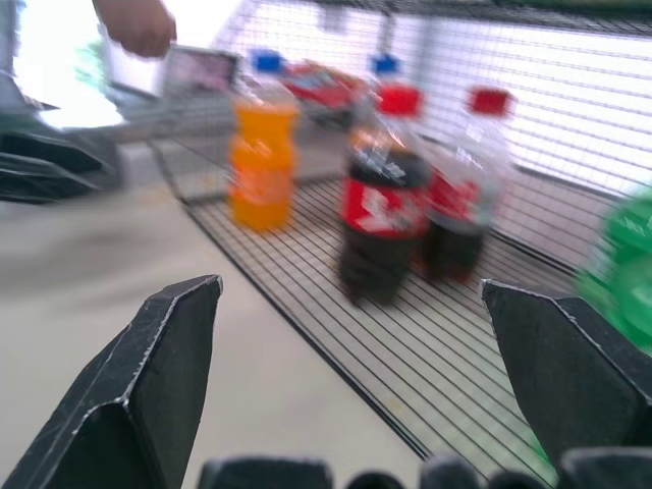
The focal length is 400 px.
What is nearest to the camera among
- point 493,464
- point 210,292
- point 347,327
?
point 210,292

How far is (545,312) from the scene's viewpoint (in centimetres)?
7.8

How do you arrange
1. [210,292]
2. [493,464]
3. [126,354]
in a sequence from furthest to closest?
[493,464]
[210,292]
[126,354]

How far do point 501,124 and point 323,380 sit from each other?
0.752 ft

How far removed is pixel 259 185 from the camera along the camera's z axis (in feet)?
1.271

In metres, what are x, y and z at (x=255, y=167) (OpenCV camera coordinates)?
(-0.063, -0.072, 0.379)

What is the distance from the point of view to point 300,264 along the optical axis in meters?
0.371

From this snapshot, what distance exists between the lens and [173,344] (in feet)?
0.232

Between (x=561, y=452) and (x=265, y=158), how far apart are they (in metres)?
0.342

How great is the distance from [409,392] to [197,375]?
0.199m

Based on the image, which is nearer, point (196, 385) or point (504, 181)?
point (196, 385)

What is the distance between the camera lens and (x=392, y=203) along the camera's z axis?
0.279 meters

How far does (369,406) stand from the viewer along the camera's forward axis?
0.241 metres

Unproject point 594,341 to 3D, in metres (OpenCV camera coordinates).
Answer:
(0.045, 0.016, 0.066)

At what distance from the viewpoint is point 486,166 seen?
0.307 metres

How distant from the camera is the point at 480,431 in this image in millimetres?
233

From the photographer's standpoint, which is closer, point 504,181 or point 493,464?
point 493,464

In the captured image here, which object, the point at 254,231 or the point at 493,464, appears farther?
the point at 254,231

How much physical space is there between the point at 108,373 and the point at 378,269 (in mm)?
255

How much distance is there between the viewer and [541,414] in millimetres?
78

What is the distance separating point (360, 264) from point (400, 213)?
48 millimetres

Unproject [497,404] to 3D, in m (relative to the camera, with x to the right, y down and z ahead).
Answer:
(0.111, 0.101, 0.251)
